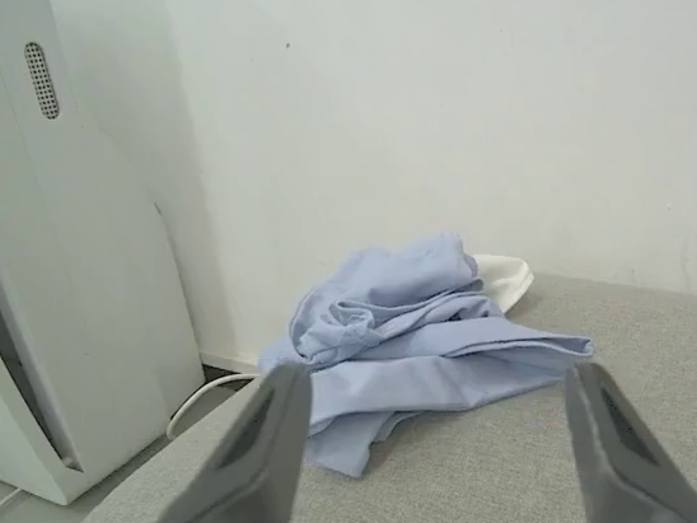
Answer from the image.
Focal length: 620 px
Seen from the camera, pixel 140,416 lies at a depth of 42 inches.
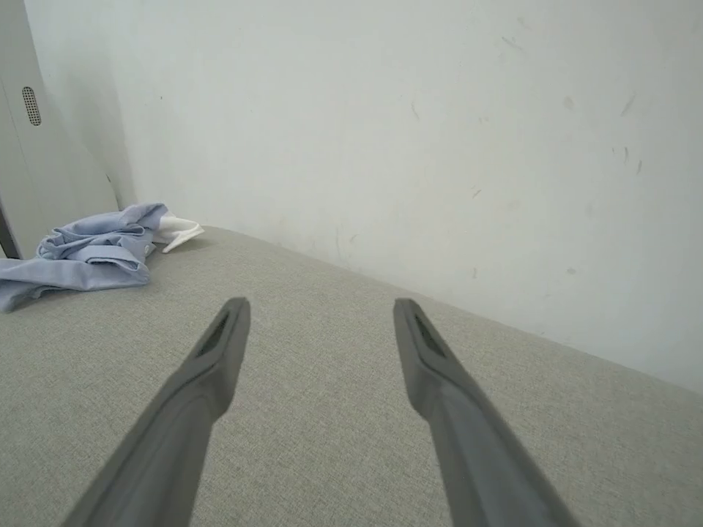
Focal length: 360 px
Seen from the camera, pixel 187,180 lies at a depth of 36 inches.
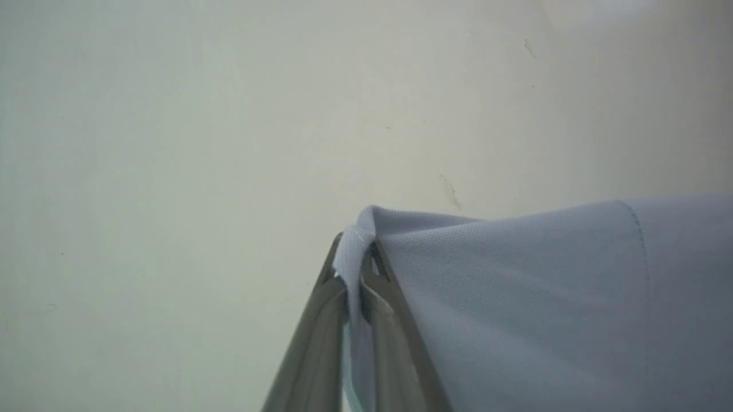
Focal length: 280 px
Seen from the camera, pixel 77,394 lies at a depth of 22 inches.
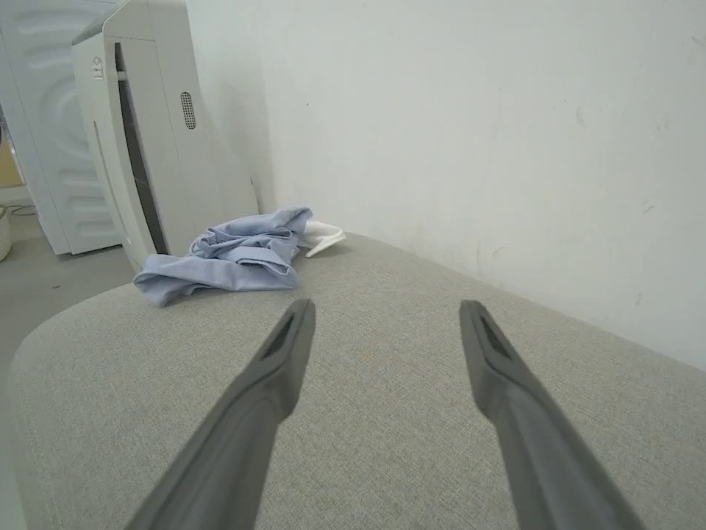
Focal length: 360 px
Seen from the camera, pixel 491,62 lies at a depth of 22 inches.
